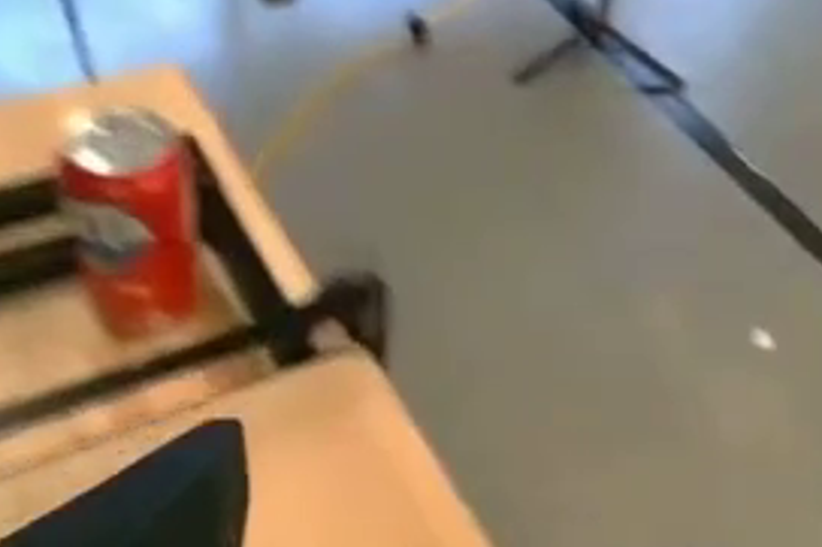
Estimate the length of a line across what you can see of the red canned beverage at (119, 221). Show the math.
Physical size ≈ 5.9 cm
Opposite edges: (74, 225), (194, 216)
Size in pixels = √((194 − 74)² + (225 − 216)²) = 120 px
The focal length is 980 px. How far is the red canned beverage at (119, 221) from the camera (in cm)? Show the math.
Depth = focal length × physical size ÷ size in pixels = 980 × 5.9 ÷ 120 = 48.2 cm
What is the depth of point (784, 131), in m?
2.27
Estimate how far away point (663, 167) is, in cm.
211.6
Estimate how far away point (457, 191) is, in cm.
198.5
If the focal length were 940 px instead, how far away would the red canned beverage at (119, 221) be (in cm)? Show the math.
Depth = focal length × physical size ÷ size in pixels = 940 × 5.9 ÷ 120 = 46.2 cm
